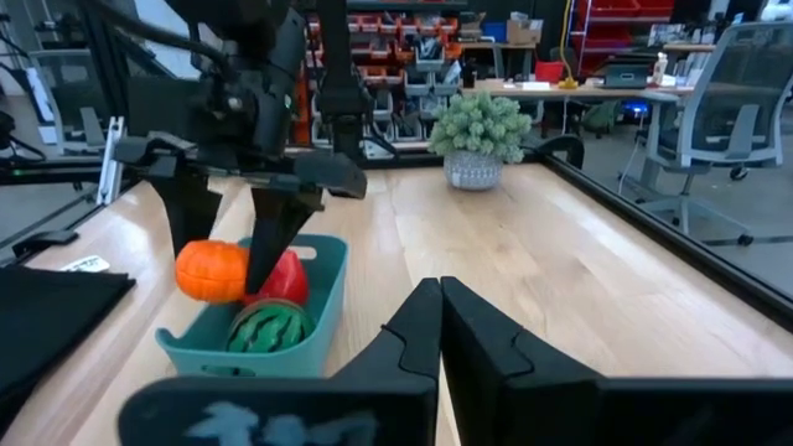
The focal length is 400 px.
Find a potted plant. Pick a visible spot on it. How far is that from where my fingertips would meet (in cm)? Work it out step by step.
Where the fingertips would meet: at (437, 292), depth ≈ 10.9 cm
Potted plant: at (480, 129), depth ≈ 56.1 cm
Forward = object depth - fingertip depth = 56.1 - 10.9 = 45.2 cm
Right of the fingertips ≈ 10.4 cm
Down from the fingertips ≈ -15.1 cm
Distance = √(forward² + right² + down²) = √(45.2² + 10.4² + (-15.1)²) = 48.8 cm
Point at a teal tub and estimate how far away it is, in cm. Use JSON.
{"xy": [196, 352], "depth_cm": 22.7}
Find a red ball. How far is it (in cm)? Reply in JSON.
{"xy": [285, 285], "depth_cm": 31.6}
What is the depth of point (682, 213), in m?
2.226
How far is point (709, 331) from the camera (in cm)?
32.8
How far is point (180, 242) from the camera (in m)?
0.287
